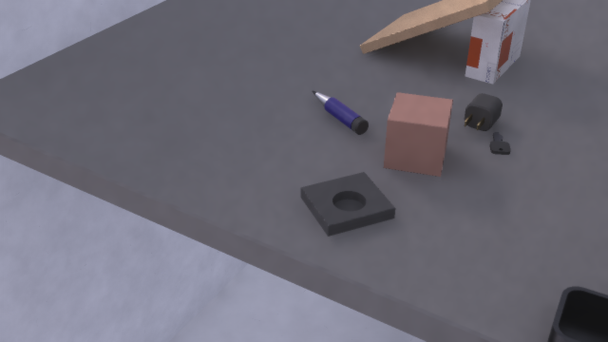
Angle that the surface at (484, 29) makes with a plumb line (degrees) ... 0
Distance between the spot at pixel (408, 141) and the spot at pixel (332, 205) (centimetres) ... 9.7
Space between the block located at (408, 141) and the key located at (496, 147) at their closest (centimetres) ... 4.1
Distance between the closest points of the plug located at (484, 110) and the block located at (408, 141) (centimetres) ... 2.9
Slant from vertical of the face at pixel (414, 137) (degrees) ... 0
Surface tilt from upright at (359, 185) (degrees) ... 90
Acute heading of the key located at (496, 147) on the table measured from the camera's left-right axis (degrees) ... 83
